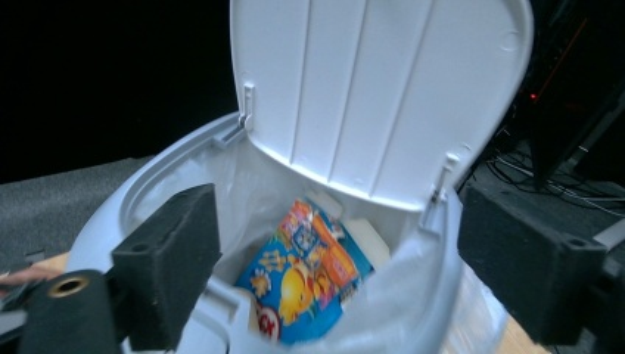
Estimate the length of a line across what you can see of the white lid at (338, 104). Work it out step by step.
Physical size ~ 17.5 cm
Opposite edges: (241, 104), (509, 104)
Size in pixels = 509 - 241 = 268 px
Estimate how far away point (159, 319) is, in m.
0.07
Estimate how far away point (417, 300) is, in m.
0.17
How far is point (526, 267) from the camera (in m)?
0.07
